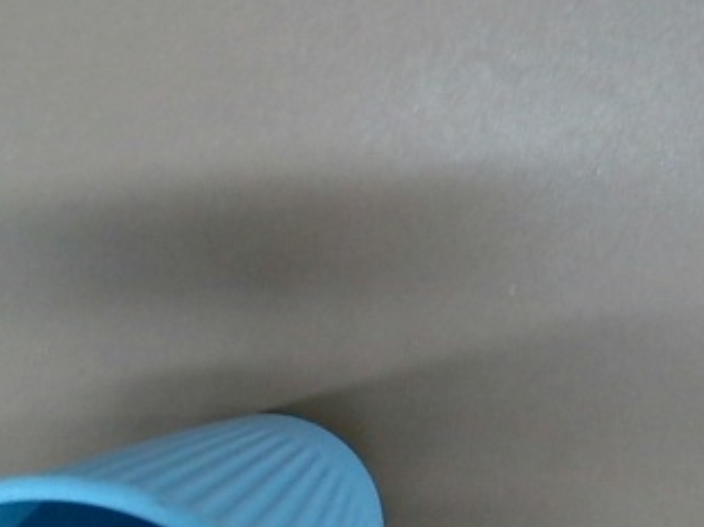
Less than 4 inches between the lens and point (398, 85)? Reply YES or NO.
NO
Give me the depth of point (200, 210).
around 8.8 inches
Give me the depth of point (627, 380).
around 8.6 inches
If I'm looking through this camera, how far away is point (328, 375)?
around 8.9 inches
